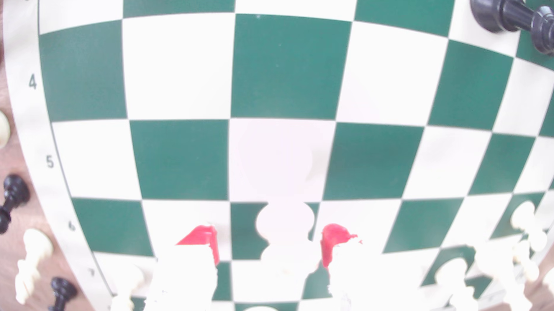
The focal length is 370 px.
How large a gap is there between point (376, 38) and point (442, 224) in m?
0.11

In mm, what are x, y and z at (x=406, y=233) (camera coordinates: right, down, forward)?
(65, 40, 172)

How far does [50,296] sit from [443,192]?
0.863 ft

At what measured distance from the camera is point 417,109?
132 mm

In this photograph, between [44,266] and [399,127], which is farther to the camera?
[44,266]

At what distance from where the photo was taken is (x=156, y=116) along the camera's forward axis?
0.409 feet

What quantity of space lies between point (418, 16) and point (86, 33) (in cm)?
11.6

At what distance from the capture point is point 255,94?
0.12m

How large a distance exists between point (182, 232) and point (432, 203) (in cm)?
11.9

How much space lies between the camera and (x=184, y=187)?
143 millimetres

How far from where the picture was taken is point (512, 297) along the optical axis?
168 millimetres

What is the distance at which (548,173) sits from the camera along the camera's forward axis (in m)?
0.16

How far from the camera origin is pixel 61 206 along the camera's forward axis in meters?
0.14

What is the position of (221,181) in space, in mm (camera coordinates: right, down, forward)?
(-22, 10, 143)

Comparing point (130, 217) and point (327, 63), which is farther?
point (130, 217)

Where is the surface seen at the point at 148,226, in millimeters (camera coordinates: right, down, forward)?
(-59, 32, 154)

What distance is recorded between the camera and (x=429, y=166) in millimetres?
148

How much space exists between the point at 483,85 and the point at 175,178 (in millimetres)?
132

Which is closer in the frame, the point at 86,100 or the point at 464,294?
the point at 86,100

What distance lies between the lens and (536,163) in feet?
0.51
